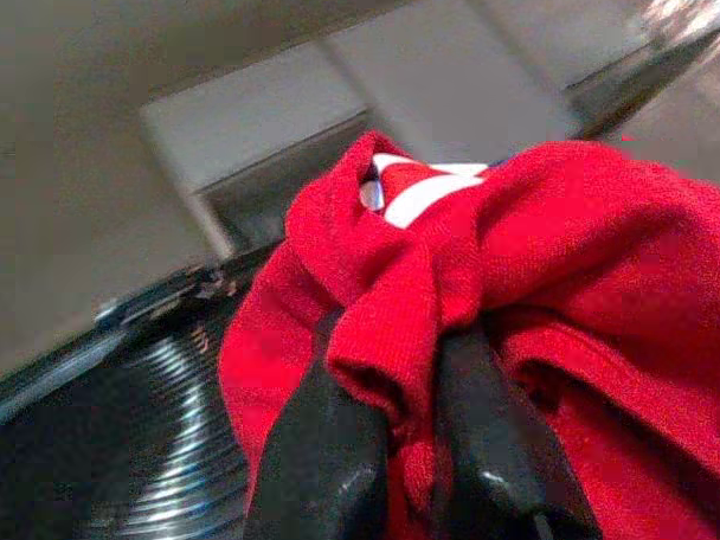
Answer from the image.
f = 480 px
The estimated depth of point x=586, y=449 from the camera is 8 centimeters.
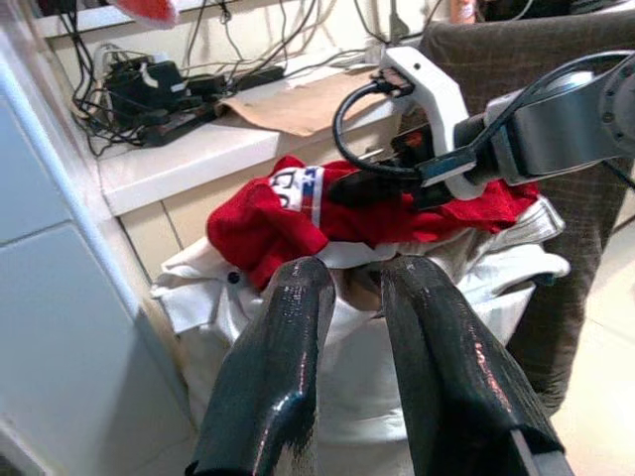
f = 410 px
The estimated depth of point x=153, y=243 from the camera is 61 centimeters.
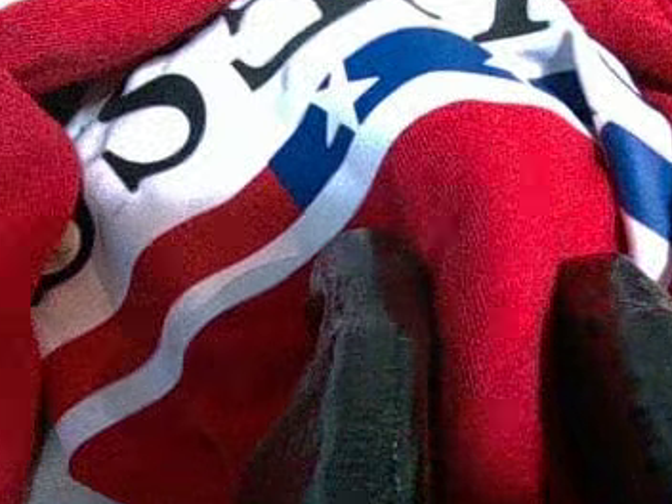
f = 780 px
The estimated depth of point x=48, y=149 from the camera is 13 centimeters.
